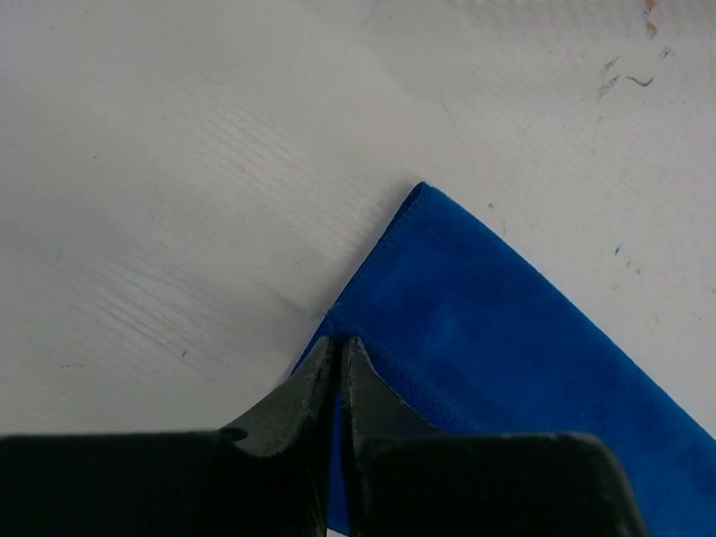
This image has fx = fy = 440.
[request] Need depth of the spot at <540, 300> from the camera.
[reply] 0.220 meters
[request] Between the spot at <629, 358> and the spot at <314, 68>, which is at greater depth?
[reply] The spot at <629, 358>
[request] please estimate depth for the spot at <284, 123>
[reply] 0.194 meters
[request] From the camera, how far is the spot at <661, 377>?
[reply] 0.241 meters
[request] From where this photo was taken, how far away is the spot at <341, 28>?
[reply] 0.197 meters
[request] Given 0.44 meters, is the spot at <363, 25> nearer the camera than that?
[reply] Yes
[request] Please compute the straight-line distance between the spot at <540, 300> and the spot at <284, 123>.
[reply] 0.151 meters
